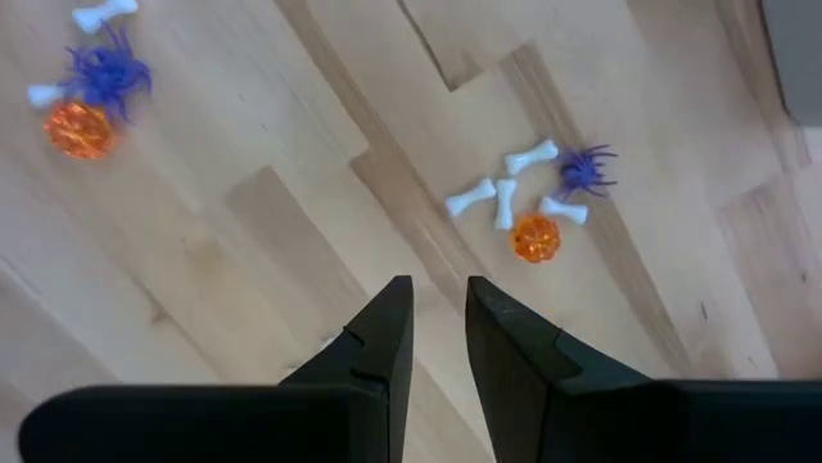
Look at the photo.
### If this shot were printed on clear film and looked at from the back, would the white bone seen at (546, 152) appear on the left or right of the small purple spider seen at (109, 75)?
left

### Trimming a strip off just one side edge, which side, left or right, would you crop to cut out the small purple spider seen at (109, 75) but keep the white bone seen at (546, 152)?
left

